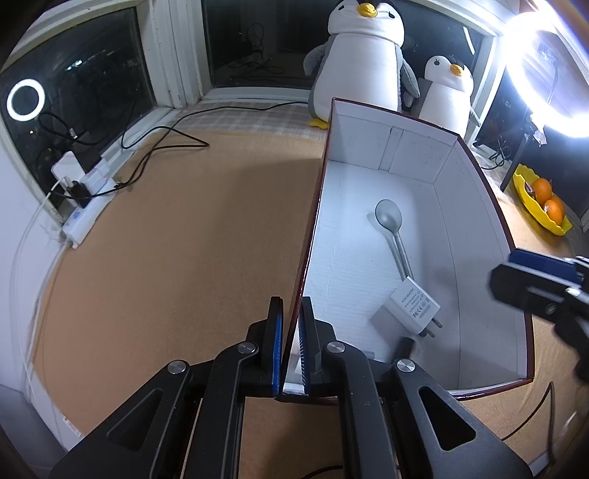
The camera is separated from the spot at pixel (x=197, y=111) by 43.8 centimetres.
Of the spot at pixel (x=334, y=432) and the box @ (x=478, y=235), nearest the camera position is the spot at pixel (x=334, y=432).
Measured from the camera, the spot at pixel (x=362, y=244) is 24.2 centimetres away.
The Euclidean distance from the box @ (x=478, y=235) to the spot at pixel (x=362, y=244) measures 13.9 centimetres.
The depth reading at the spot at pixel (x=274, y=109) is 42.7 centimetres.
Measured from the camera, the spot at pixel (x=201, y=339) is 18.5 centimetres away.
